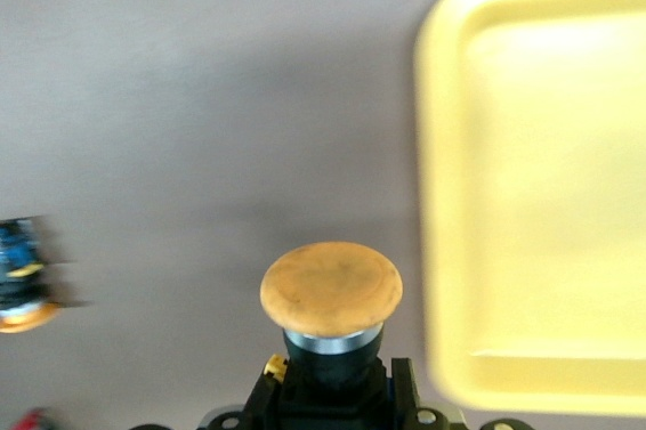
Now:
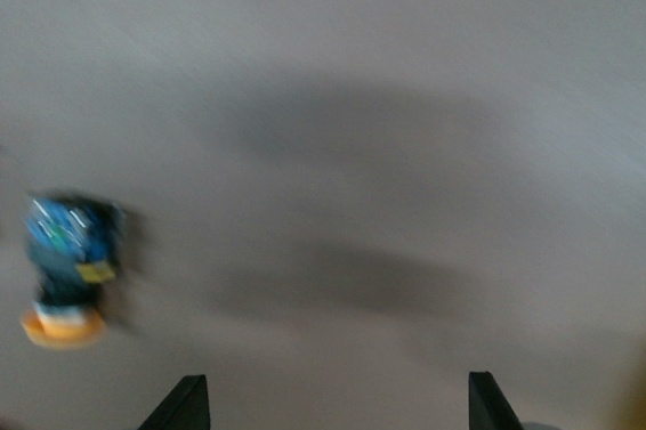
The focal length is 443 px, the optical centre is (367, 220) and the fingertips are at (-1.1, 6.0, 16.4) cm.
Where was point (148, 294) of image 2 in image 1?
[84, 275]
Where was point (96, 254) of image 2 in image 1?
[19, 258]
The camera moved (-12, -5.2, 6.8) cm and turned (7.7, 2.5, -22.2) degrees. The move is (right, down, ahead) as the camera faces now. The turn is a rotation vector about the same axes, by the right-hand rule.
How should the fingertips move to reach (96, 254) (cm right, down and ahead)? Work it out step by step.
Same point in image 1: (19, 258)
Lens distortion: small
With the camera's turn undone = (19, 258) rotated by (-7.7, -2.5, 22.2) degrees = (-13, 175)
Shift in x = -13 - 96 = -109 px
Pixels from centre = -13 - 367 = -380 px
Depth = (focal length * move right - pixels from centre * move ahead) / shift = (443 * (-12) - (-380) * 6.8) / (-109) = (-5316 - (-2584)) / (-109) = -2732 / (-109) = 25.1 cm
Right of the camera ~ -15.6 cm
Down from the camera ~ 1.9 cm
From the fingertips = (right, down, depth) - fingertips = (-15.6, 1.9, 25.1) - (-1.1, 6.0, 16.4) = (-14.5, -4.1, 8.7) cm
Would the fingertips close on that exact spot? no
